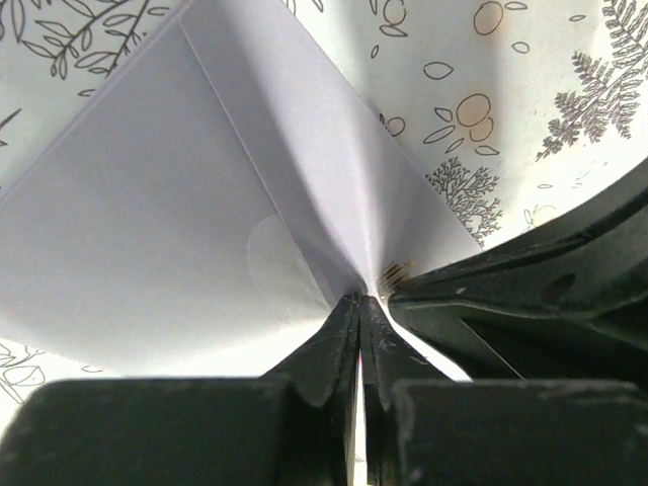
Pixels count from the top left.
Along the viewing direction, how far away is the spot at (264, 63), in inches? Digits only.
3.9
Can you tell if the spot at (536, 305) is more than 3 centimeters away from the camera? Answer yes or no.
Yes
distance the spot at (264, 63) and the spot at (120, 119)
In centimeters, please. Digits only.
3.4
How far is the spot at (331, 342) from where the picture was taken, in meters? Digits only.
0.098
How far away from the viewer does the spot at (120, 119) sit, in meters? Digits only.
0.099
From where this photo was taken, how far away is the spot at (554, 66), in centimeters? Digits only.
12.1
